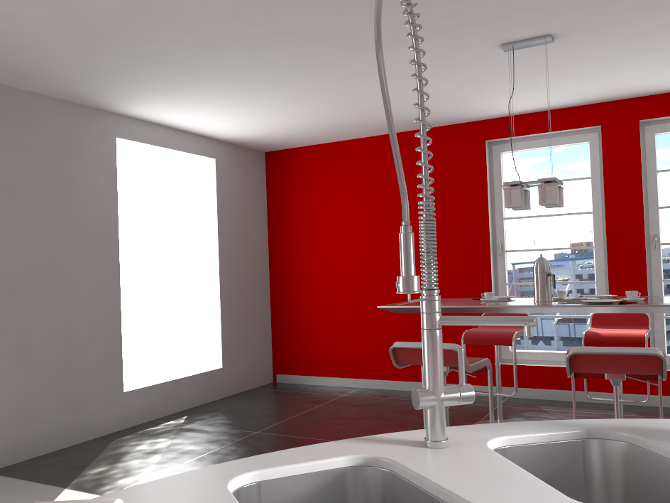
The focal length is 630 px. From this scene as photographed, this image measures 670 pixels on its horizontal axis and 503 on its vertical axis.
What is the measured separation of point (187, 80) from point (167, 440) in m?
2.65

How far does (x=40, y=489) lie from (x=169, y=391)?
1.92 m

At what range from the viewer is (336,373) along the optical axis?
6.69m

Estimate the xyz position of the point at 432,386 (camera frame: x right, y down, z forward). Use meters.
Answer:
(0.19, 0.27, 1.25)

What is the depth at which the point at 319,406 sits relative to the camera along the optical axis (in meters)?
5.74

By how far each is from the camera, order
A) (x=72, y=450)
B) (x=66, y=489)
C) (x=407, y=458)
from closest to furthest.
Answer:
(x=407, y=458) < (x=66, y=489) < (x=72, y=450)

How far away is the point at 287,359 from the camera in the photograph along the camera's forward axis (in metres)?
6.98

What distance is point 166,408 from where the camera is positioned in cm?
555

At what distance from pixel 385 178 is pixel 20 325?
3.65 metres

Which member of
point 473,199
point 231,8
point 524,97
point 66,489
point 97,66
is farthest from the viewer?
point 473,199

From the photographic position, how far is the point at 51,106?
4.64 metres

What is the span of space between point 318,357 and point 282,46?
382 centimetres

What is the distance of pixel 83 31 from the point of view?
3452 mm

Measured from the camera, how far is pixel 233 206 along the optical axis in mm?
6562

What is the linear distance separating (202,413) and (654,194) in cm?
436

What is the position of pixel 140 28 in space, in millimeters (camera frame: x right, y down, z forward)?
(-1068, -1223, 3439)

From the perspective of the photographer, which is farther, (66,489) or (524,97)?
(524,97)

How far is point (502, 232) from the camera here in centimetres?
600

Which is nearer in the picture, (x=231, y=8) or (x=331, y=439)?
(x=231, y=8)

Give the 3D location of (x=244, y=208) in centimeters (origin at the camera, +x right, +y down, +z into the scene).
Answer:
(-97, -46, 674)

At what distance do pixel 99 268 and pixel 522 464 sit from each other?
170 inches

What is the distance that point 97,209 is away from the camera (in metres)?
4.98

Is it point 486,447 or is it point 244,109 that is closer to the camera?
point 486,447
